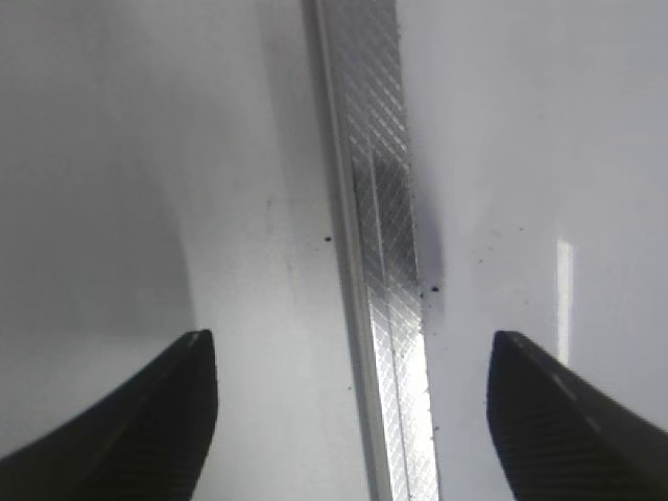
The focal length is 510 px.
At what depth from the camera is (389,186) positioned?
131mm

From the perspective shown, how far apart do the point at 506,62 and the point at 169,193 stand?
3.54 inches

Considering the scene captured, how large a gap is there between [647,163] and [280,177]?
0.107 metres

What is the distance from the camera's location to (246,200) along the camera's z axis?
0.126m

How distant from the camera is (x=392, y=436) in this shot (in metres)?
0.151

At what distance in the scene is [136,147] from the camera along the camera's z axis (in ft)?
0.385

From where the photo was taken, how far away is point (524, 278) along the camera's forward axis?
149 millimetres

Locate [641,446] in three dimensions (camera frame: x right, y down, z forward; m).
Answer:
(0.043, 0.030, 0.073)

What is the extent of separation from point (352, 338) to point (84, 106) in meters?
0.088

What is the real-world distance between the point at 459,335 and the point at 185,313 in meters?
0.077

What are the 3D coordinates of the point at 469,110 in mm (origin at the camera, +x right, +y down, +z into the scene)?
(34, -31, 131)

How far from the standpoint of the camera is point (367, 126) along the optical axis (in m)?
0.126

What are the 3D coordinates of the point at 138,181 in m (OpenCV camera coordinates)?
(-0.045, -0.012, 0.119)

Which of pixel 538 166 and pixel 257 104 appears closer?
pixel 257 104

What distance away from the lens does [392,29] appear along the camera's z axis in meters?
0.121

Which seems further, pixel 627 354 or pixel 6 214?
pixel 627 354

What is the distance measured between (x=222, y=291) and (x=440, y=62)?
79 mm

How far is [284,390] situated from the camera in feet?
0.465

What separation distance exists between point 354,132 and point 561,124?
0.191 feet

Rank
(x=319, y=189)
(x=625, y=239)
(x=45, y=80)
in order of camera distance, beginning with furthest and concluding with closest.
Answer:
(x=625, y=239)
(x=319, y=189)
(x=45, y=80)

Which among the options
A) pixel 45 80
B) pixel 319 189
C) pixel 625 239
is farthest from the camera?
pixel 625 239

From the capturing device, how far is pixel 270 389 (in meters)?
0.141

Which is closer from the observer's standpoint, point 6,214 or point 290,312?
point 6,214
